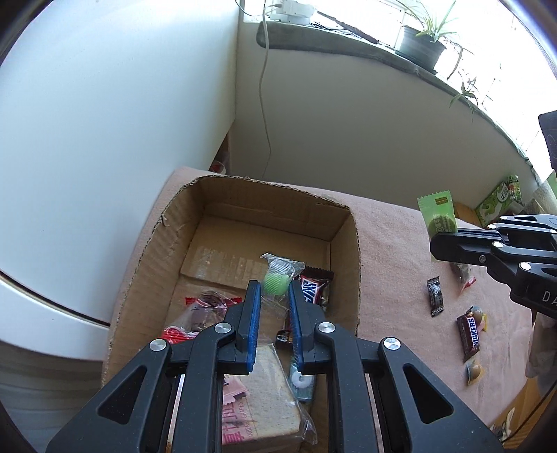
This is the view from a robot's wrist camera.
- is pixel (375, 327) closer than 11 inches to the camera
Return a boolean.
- True
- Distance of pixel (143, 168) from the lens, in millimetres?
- 215 millimetres.
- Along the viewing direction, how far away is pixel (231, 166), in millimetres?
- 749 millimetres.
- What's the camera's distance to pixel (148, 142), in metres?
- 0.209 metres.
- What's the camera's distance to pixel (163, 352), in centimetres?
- 6.1 centimetres.
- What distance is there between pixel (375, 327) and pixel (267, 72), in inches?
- 23.4 inches.
